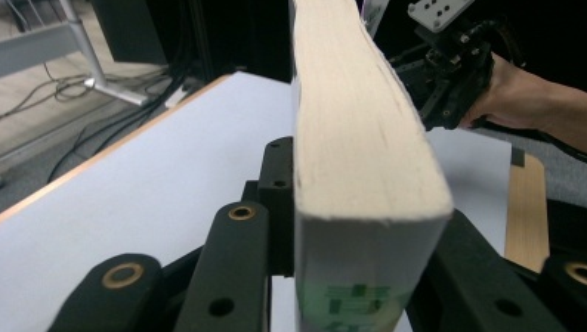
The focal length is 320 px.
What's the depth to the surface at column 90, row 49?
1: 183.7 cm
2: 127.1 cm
1: 183.7 cm
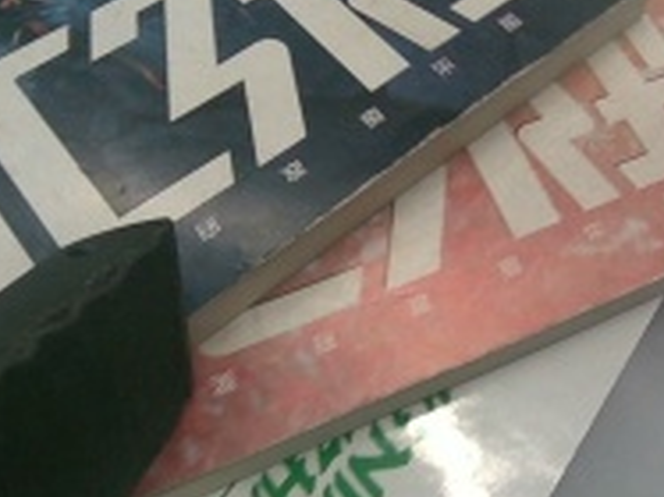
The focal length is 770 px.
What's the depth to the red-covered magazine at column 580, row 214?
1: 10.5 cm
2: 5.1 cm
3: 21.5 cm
1: 10.5 cm
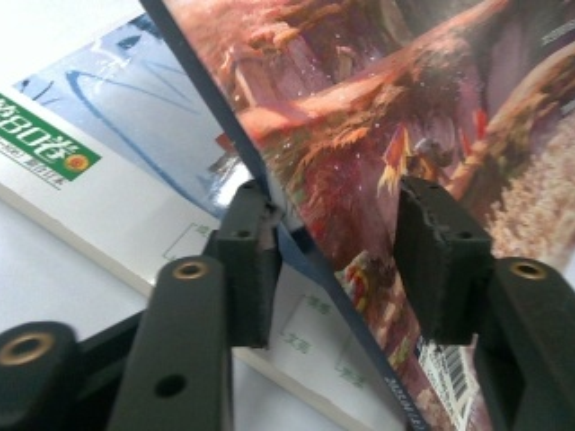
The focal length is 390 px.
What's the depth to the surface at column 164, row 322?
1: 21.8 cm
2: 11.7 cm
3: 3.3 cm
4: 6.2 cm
4: 6.2 cm
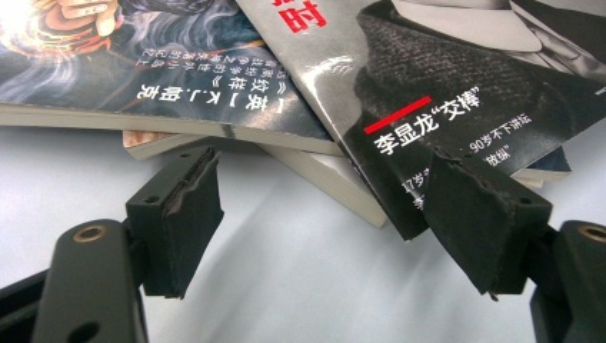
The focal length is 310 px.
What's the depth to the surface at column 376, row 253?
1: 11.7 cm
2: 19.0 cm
1: 11.7 cm
